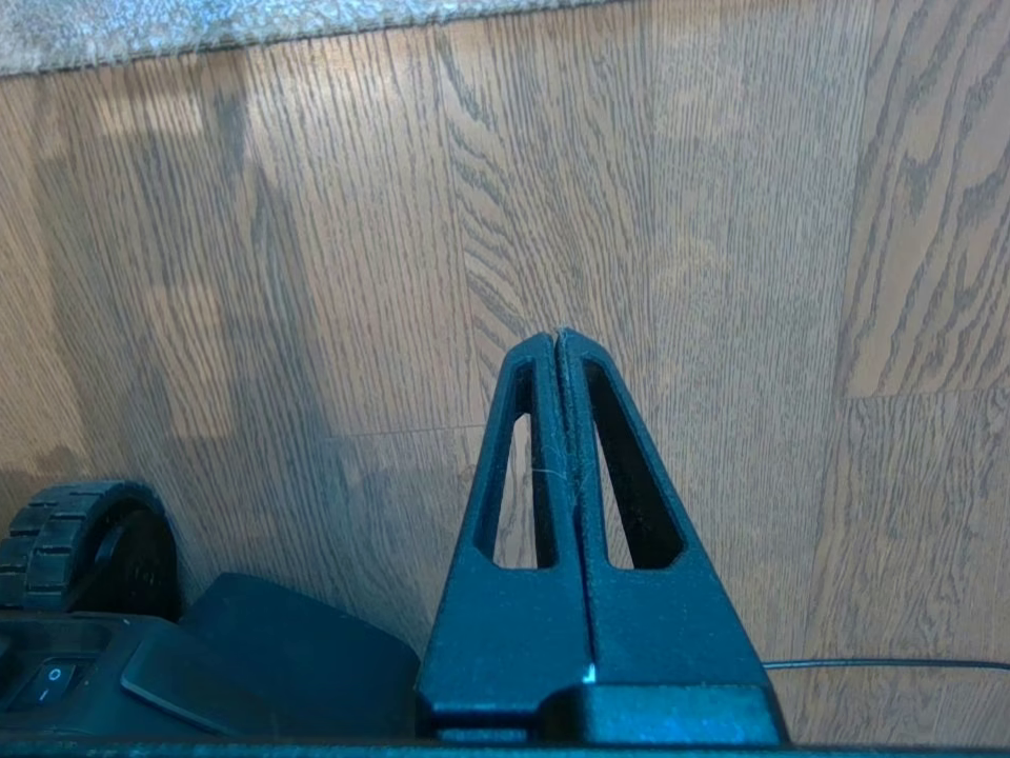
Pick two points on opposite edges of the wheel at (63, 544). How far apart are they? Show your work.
Real span ≈ 12.9 cm
Edge pixels: (2, 541), (175, 551)
Span in the image = √((175 − 2)² + (551 − 541)²) = 173 px
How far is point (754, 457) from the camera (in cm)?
50.3
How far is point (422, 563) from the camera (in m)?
0.564
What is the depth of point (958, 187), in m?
0.421
